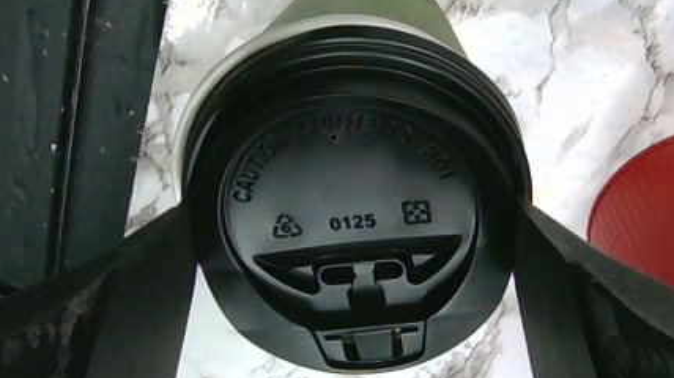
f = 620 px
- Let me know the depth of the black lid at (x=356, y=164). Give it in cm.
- approximately 13.9 centimetres
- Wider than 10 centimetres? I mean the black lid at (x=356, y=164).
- no
